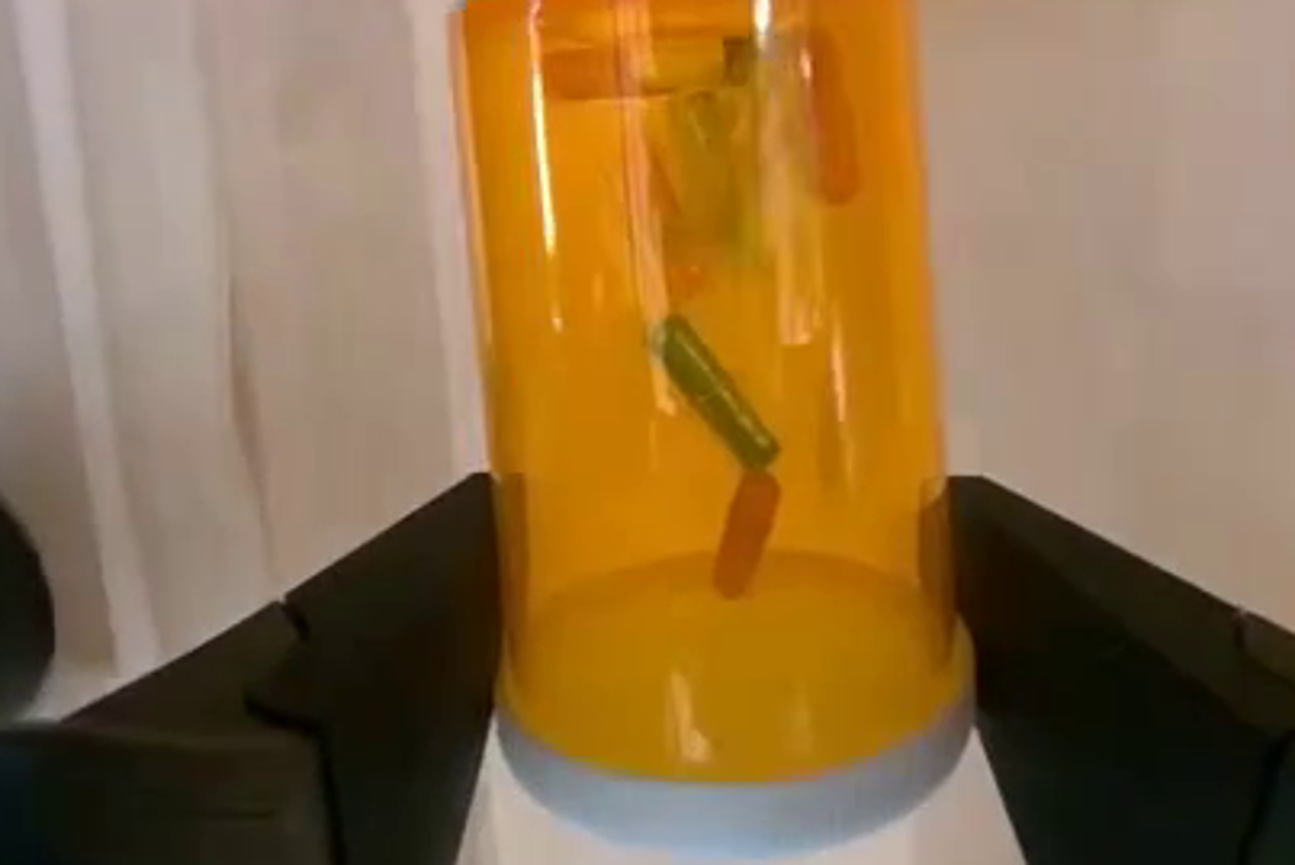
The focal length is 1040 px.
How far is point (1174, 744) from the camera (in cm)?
6.6
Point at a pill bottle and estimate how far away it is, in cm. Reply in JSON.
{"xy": [695, 184], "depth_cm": 7.9}
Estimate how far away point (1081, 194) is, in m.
0.185
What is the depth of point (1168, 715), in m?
0.066
